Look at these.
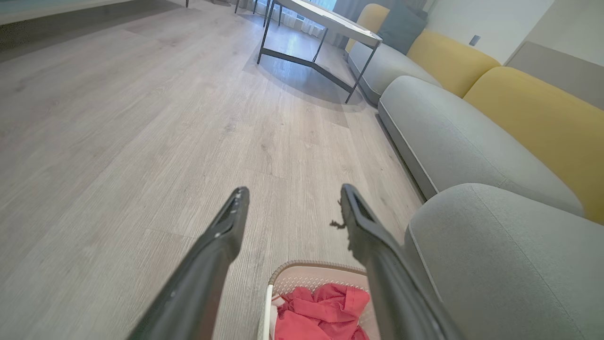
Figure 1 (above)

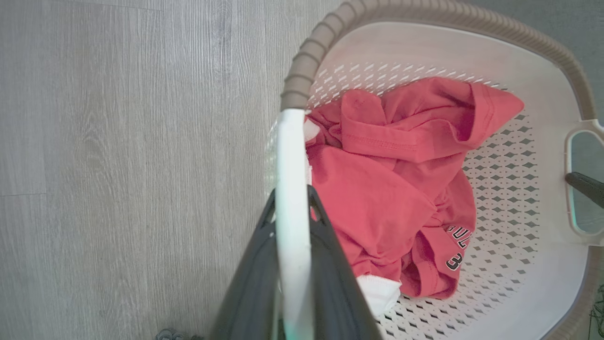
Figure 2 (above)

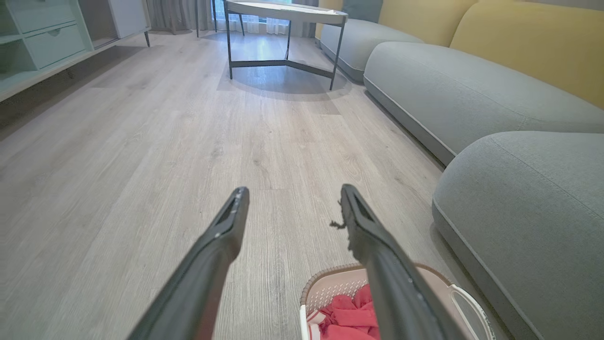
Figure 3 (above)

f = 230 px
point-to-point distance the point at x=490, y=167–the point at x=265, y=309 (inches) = 22.8
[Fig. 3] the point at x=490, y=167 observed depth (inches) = 19.3
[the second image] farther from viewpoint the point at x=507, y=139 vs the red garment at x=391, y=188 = point at x=507, y=139
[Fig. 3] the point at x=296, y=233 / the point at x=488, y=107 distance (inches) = 29.9
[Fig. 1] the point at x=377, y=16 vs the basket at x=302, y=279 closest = basket at x=302, y=279
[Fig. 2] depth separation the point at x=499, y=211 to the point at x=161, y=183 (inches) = 5.9
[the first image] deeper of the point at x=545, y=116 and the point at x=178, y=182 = point at x=545, y=116
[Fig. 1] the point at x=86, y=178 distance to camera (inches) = 23.1
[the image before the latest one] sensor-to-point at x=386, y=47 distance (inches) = 5.4
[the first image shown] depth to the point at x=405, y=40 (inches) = 103.9
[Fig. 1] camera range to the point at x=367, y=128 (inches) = 58.7
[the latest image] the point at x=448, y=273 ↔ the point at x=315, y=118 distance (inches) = 35.5
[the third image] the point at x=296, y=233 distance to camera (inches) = 25.5
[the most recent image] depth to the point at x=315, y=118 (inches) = 49.1
